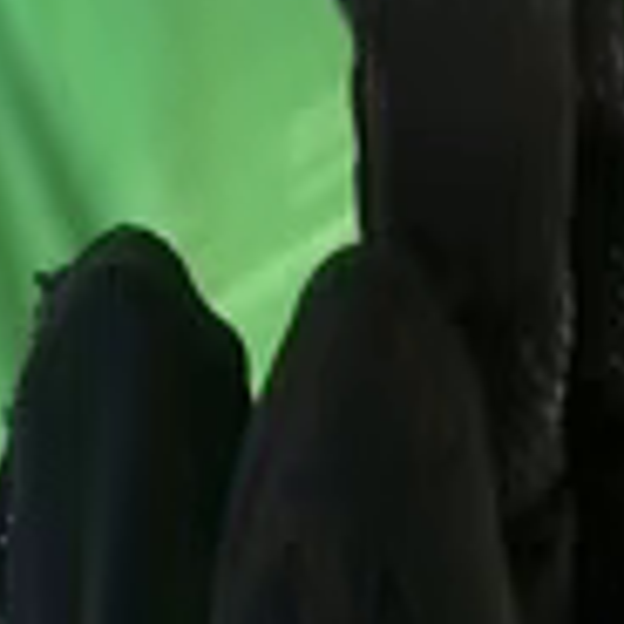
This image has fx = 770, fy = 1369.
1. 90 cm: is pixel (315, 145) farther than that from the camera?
yes
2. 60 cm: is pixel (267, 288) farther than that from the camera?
yes
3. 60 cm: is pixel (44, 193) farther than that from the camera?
yes
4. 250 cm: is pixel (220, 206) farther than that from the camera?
no
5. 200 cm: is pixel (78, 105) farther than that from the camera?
no
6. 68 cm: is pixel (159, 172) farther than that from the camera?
yes
